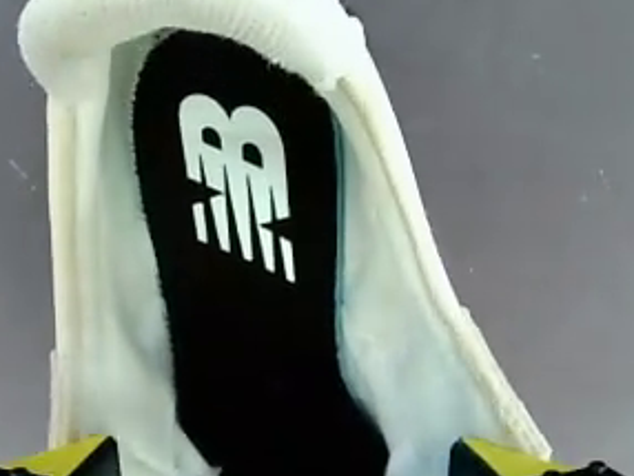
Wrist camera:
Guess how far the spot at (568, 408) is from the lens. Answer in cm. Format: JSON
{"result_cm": 22.6}
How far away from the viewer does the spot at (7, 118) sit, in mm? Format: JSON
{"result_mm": 157}
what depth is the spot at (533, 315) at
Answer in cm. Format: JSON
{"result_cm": 20.5}
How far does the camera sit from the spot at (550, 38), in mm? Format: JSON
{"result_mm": 170}
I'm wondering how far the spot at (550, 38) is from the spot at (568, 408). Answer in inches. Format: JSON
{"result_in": 7.6}
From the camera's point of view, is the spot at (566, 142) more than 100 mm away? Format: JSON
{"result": true}
